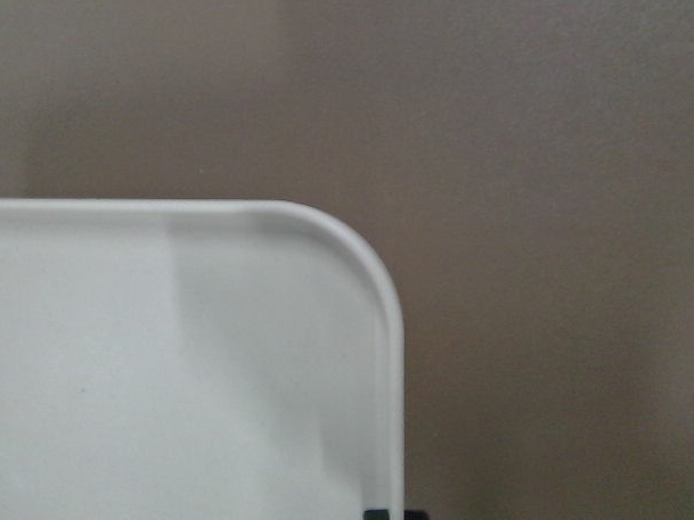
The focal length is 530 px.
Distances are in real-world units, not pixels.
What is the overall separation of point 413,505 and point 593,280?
126mm

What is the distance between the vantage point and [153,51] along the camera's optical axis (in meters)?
0.254

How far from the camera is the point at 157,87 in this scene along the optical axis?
0.838 ft

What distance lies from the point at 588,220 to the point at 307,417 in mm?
129

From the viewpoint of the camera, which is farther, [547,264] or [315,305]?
[547,264]

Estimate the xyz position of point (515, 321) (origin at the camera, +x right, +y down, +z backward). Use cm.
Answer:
(6.9, 2.5, -21.6)

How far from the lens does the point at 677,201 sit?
193 millimetres

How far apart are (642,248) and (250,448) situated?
162 millimetres

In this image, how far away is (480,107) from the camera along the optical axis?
8.30 inches

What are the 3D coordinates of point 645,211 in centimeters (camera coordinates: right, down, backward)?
(11.2, -1.8, -19.7)

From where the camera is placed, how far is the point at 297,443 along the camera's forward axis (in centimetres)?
17.6

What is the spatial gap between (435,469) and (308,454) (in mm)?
82

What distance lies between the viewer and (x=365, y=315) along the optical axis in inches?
7.06

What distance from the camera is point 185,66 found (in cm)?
25.0

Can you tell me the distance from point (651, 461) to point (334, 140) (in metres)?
0.183

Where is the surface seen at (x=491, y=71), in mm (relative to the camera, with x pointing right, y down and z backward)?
(57, -75, -208)

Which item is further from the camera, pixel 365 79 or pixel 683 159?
pixel 365 79

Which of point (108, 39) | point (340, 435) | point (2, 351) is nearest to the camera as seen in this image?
point (340, 435)

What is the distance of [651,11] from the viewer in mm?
189

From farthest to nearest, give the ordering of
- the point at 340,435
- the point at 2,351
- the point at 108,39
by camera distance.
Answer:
the point at 108,39 → the point at 2,351 → the point at 340,435

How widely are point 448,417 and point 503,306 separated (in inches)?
2.13

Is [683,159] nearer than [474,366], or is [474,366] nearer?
[683,159]

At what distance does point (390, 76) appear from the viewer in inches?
8.69
